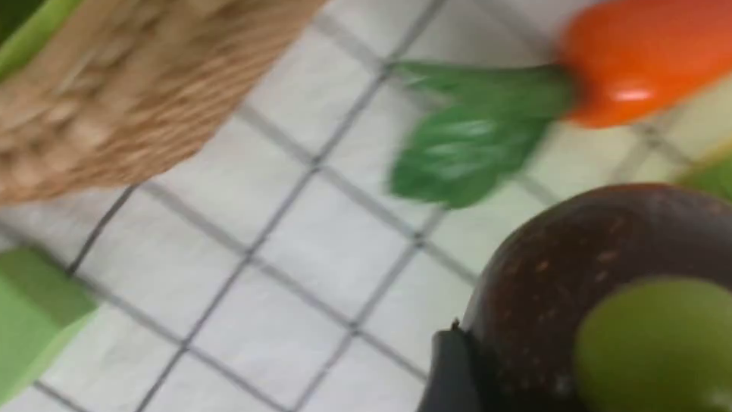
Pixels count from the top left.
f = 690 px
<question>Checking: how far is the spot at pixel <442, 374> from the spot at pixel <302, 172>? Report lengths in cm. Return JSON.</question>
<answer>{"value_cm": 14.7}</answer>
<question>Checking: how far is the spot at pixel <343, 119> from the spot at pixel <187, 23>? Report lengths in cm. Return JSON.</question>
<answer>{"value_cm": 13.3}</answer>
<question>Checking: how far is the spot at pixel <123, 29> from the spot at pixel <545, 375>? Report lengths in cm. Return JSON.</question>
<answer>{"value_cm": 8.3}</answer>
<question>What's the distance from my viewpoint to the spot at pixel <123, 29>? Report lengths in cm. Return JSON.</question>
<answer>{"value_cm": 10.9}</answer>
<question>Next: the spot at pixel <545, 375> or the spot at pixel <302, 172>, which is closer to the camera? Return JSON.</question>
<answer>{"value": "spot at pixel <545, 375>"}</answer>
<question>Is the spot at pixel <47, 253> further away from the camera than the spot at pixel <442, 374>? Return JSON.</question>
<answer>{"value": true}</answer>
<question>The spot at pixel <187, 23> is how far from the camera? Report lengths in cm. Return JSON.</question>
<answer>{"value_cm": 11.3}</answer>
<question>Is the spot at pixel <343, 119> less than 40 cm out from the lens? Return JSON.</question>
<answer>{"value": true}</answer>
